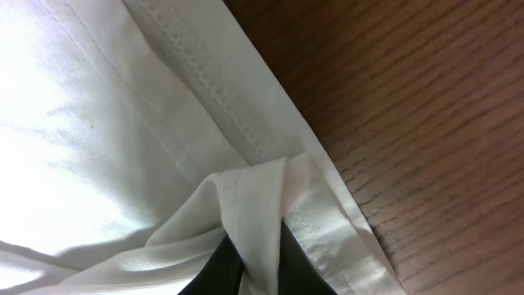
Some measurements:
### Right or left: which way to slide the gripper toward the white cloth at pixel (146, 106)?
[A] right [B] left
[B] left

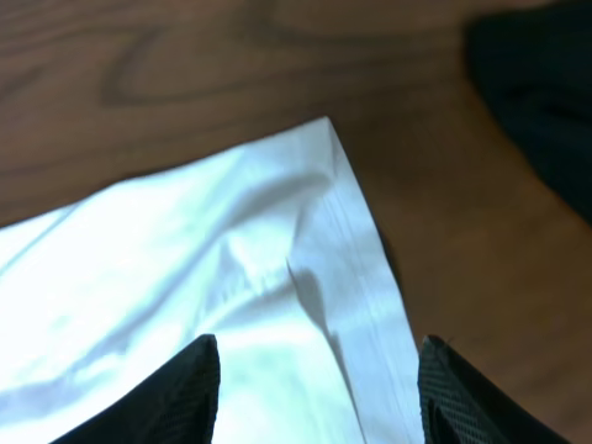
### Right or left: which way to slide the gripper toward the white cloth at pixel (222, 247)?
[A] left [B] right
[A] left

